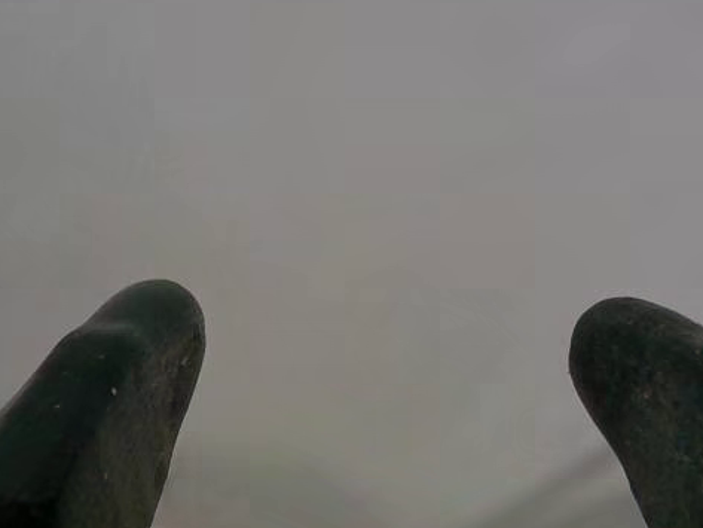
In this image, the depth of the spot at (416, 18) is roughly 19.0cm.
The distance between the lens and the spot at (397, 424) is 38.4cm.
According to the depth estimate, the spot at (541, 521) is 46.1cm from the camera.
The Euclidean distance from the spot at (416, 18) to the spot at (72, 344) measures 15.4cm.
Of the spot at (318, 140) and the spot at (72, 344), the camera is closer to the spot at (72, 344).
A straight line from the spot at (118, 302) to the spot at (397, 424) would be 31.6cm long.
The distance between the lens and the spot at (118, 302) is 8.9cm.
